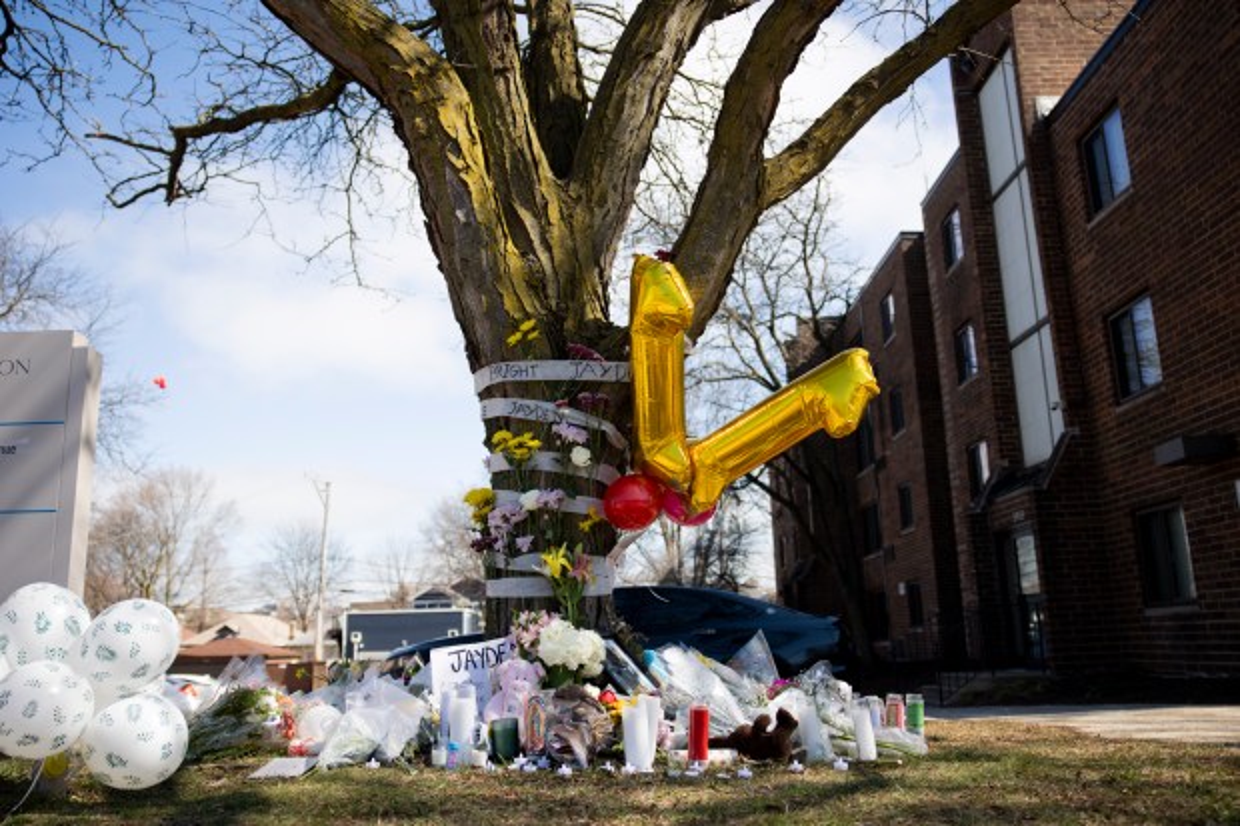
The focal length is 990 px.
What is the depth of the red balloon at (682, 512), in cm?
573.0
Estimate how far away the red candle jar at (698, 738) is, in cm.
452.0
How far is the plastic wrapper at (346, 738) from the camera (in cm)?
478.5
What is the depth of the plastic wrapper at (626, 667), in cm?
528.9
